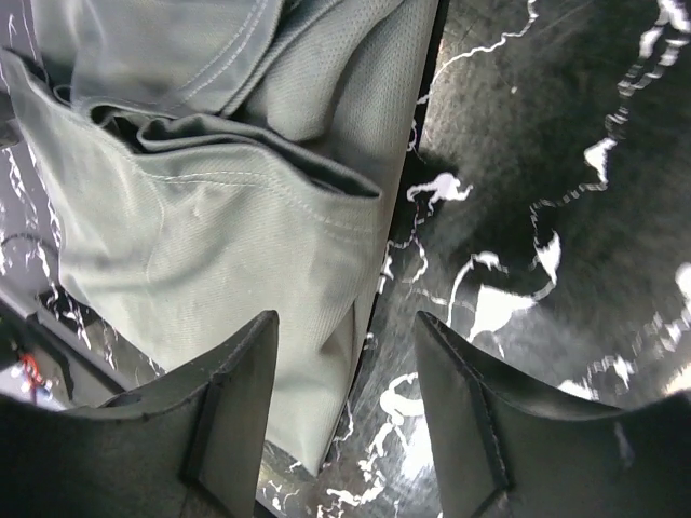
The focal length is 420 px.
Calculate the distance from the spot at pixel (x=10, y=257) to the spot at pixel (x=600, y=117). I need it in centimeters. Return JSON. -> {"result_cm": 49.1}
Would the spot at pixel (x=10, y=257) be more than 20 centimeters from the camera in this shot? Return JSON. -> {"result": true}
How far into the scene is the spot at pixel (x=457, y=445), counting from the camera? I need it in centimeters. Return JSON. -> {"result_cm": 9.1}
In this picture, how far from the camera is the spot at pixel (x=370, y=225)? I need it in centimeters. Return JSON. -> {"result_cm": 14.4}
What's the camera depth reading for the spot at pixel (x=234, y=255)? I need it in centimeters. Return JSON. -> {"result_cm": 19.2}
